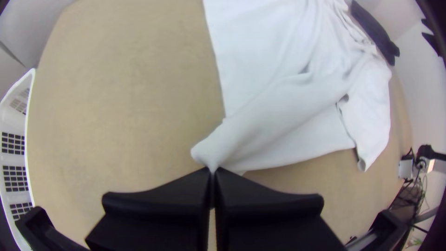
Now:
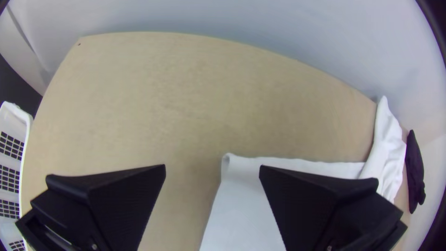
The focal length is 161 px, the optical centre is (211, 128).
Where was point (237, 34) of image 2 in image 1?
out of view
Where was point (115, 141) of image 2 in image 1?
[109, 16]
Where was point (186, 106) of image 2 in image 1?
out of view
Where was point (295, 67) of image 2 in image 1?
out of view
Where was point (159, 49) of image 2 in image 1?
out of view
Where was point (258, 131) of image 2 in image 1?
out of view
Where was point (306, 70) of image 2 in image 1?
out of view
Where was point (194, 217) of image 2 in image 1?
[162, 18]
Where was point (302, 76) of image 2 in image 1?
out of view
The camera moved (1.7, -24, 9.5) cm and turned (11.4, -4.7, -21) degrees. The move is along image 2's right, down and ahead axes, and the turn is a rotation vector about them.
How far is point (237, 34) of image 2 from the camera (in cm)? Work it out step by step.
In image 1: out of view, so can't triangulate
Estimated depth ≈ 24.5 cm
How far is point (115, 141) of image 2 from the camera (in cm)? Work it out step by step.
In image 1: (109, 16)
Lens distortion: too large to triangulate
Estimated depth ≈ 16.5 cm
